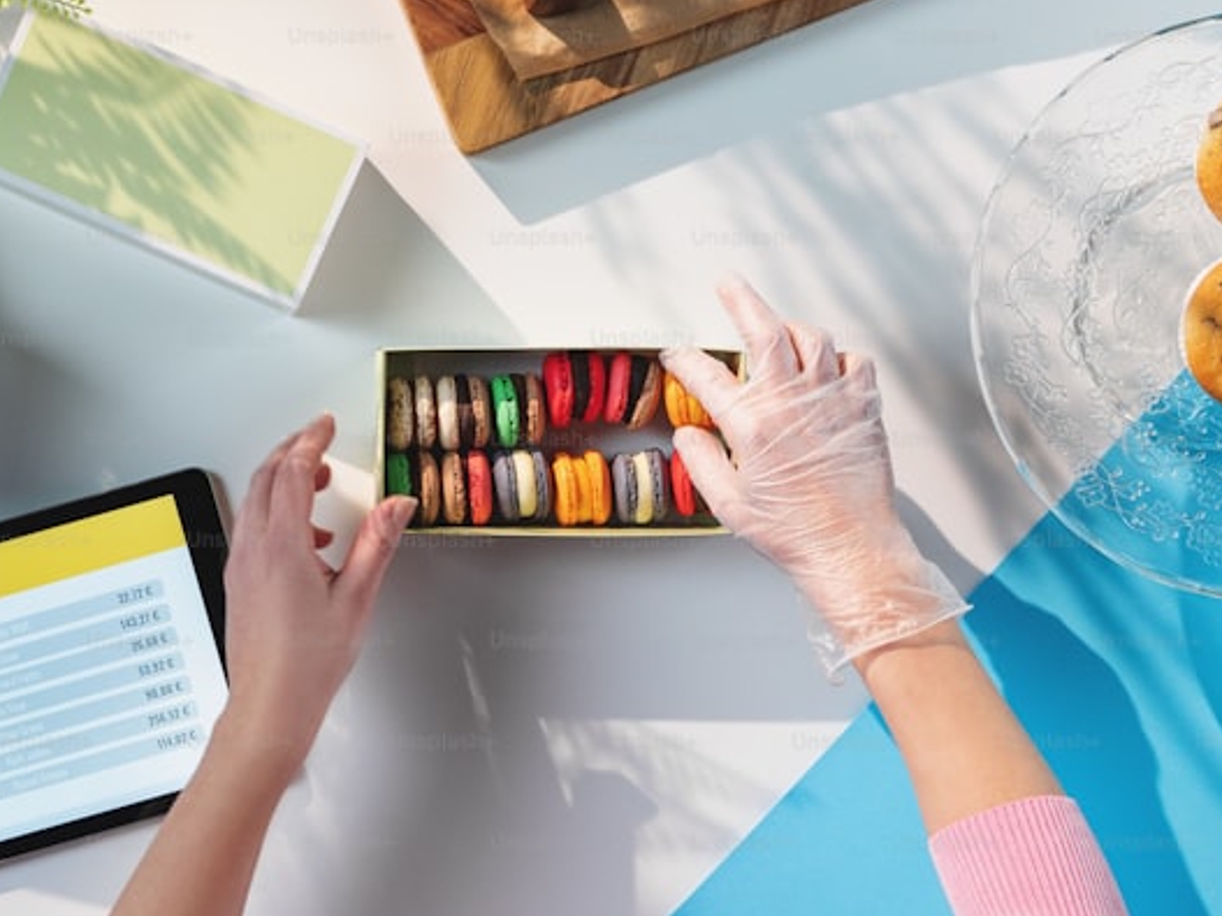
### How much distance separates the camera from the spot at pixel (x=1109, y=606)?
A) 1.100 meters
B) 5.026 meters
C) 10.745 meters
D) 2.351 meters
A)

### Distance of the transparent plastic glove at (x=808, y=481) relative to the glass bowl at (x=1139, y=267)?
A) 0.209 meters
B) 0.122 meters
A)

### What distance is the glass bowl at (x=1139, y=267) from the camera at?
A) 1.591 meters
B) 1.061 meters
B)

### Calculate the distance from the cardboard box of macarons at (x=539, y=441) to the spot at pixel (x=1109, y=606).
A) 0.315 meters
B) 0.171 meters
A)

